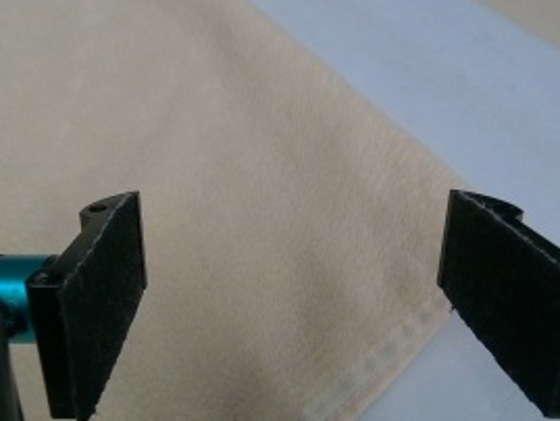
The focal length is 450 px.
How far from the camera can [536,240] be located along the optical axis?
8.1cm

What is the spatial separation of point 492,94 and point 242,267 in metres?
0.145

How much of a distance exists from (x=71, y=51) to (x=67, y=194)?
0.294 feet

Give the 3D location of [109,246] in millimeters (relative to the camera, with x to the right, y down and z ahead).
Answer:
(-33, 7, 85)

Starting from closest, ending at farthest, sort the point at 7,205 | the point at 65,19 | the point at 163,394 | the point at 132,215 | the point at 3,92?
the point at 132,215, the point at 163,394, the point at 7,205, the point at 3,92, the point at 65,19

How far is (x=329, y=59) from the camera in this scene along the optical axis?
0.746ft

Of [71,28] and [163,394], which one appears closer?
[163,394]

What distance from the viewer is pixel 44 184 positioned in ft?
0.600

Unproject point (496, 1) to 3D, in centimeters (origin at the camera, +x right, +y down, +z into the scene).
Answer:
(11.9, -11.6, 25.6)

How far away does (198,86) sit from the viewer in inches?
8.43

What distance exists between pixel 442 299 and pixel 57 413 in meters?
0.136

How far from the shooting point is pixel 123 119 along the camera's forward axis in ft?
0.662

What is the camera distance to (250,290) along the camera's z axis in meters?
0.166

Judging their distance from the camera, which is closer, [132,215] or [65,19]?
[132,215]

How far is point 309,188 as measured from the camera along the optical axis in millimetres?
188

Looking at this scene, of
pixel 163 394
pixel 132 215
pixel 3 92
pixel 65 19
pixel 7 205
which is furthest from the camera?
pixel 65 19

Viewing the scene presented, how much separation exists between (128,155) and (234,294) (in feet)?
0.258

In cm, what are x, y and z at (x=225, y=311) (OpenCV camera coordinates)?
(-2.0, 3.6, 16.1)

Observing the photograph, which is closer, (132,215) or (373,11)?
(132,215)

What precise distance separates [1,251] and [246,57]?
0.143 m

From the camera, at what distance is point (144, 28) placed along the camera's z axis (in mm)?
235

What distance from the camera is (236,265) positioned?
170mm

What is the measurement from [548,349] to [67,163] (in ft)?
0.593
